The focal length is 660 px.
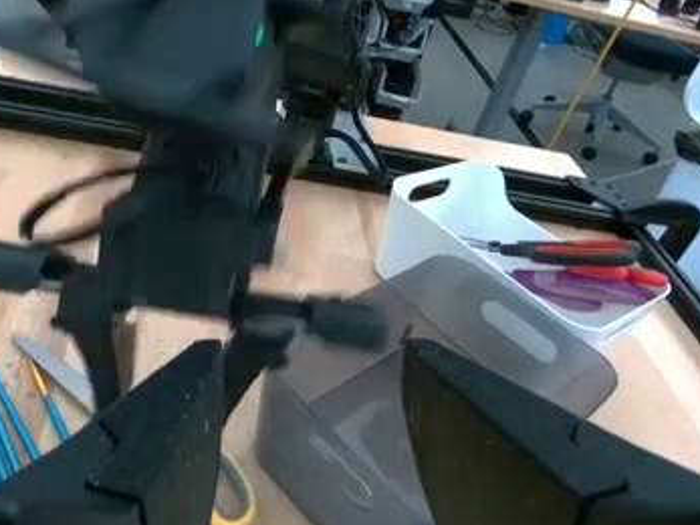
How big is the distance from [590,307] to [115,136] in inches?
17.61

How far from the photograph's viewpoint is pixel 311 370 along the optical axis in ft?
1.38

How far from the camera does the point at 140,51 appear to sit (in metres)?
0.20

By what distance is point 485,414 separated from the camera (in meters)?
0.08

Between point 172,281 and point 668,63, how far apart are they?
3.35 metres

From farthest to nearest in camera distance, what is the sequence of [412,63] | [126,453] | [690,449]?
[412,63]
[690,449]
[126,453]

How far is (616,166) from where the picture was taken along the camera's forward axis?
3346mm

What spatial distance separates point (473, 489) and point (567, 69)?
4.19 metres

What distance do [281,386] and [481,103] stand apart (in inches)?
124.28

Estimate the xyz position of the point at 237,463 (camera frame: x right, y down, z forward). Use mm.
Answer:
(-68, 119, 381)

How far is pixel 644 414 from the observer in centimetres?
53.8

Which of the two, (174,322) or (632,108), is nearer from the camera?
(174,322)

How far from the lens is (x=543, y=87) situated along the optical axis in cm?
369.3

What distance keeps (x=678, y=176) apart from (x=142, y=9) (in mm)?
2156

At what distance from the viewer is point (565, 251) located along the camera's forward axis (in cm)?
54.2

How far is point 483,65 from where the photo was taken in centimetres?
366.7

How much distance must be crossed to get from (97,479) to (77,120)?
0.62m

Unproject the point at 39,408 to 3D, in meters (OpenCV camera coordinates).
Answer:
(-0.187, 0.089, 0.369)

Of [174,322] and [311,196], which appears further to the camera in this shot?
[311,196]

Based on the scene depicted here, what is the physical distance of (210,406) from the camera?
0.283ft

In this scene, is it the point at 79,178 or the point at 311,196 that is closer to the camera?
the point at 79,178

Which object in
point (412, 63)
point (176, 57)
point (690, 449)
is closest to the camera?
point (176, 57)

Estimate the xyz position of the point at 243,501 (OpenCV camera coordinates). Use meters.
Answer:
(-0.061, 0.135, 0.364)
